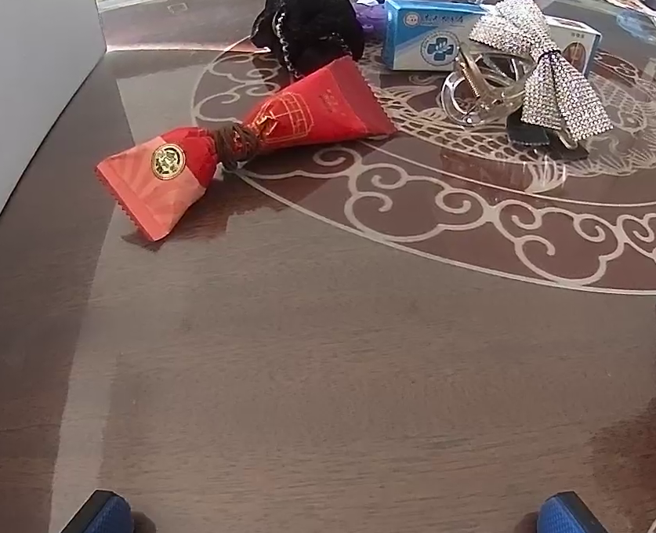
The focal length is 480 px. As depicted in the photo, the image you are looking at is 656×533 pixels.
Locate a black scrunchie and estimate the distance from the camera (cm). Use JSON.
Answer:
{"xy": [309, 21], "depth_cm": 23.9}

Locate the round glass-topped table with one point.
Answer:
(345,404)

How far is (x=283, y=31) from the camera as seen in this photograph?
0.246 metres

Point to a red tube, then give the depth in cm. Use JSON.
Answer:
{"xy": [259, 141], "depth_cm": 18.7}

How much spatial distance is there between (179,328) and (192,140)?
0.238ft

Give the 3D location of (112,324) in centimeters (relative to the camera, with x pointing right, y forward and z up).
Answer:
(-7.0, 14.5, -1.7)

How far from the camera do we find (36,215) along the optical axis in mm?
189

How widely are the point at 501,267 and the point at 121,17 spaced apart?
0.442 meters

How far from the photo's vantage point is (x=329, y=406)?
125 millimetres

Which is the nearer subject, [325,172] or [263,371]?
[263,371]

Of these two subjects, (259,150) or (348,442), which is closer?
(348,442)

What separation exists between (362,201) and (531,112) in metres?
0.089

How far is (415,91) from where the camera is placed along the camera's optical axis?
0.827ft

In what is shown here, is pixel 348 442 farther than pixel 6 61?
No

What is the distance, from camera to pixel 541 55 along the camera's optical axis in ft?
0.615

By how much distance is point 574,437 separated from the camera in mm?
117

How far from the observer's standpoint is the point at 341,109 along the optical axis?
20.2 centimetres

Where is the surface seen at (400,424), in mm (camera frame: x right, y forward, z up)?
(19, 121, -41)

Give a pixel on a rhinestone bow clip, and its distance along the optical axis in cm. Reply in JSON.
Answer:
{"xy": [549, 74], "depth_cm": 18.9}

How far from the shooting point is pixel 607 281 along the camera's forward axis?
0.518ft

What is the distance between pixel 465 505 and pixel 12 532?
0.406ft
